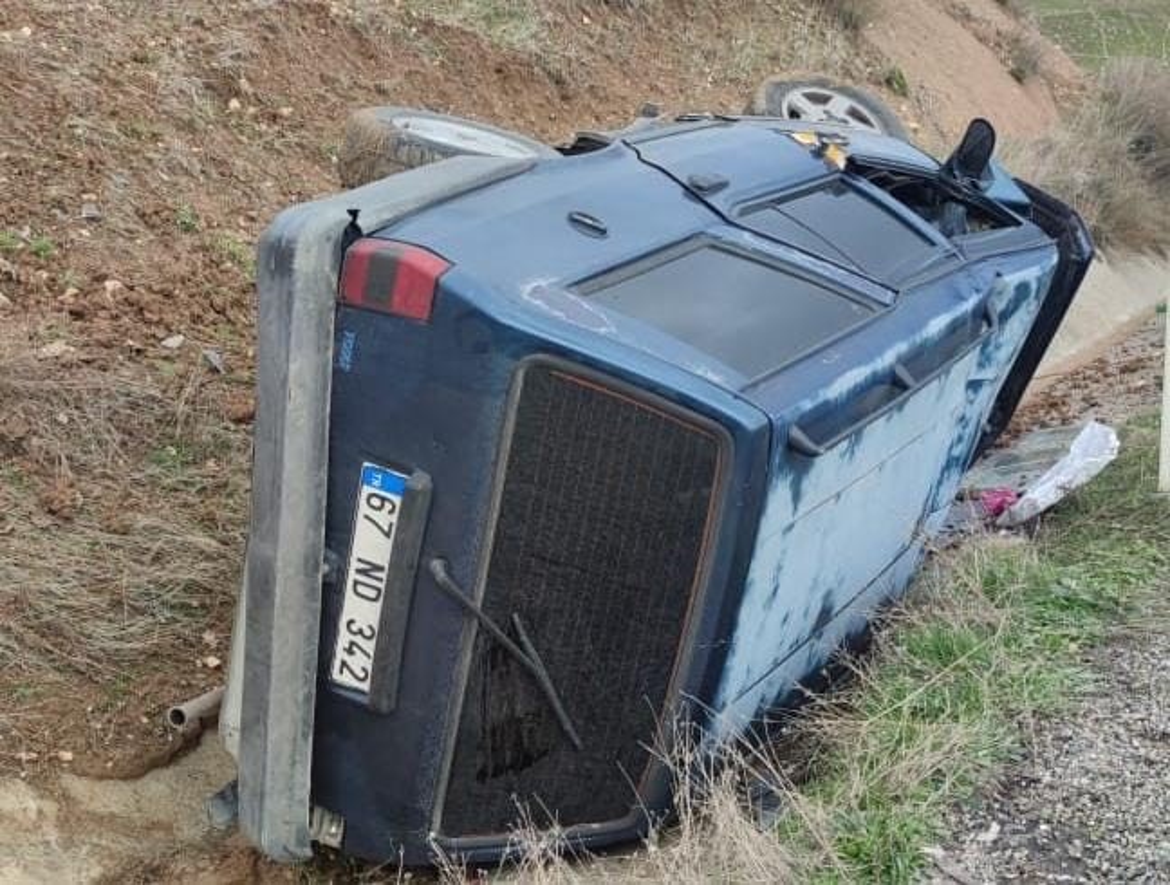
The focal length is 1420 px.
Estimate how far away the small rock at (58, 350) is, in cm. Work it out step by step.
Edges: (38, 356), (74, 347)
Actual span ≈ 14.8 cm
Span in the image = √((74 − 38)² + (356 − 347)²) = 37 px
Depth = focal length × actual span / span in the image = 1420 × 14.8 / 37 = 568.0 cm
